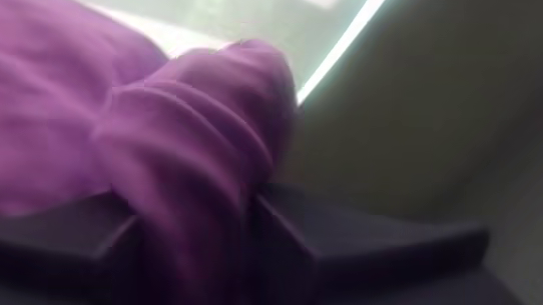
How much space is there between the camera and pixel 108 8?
32.8 cm

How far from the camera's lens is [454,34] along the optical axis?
509 millimetres

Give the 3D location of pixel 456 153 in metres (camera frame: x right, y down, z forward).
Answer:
(0.548, 0.025, 0.915)

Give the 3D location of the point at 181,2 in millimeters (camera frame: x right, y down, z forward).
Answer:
(-99, -169, 353)

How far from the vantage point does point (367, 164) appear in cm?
80.2

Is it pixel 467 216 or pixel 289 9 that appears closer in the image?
pixel 289 9

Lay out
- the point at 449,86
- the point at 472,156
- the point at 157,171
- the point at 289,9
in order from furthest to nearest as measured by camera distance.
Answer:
the point at 472,156
the point at 449,86
the point at 289,9
the point at 157,171

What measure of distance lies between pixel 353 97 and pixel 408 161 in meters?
0.381

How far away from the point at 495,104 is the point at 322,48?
59.7 centimetres

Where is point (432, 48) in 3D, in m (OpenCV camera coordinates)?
(0.279, -0.161, 0.521)

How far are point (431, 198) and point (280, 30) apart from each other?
1.005 m

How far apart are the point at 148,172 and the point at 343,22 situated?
1.402 ft

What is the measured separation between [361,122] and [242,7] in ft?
1.161

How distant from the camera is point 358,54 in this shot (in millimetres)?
485

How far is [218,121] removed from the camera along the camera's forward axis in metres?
0.087

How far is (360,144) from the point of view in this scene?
0.713m

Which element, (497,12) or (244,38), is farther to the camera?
(497,12)

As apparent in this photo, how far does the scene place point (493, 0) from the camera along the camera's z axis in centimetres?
46.6

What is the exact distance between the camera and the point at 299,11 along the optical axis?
16.03 inches

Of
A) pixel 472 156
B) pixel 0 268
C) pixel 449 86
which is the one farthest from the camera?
pixel 472 156

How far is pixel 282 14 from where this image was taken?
40.5cm

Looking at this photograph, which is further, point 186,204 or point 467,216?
point 467,216

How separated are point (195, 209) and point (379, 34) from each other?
0.457 meters
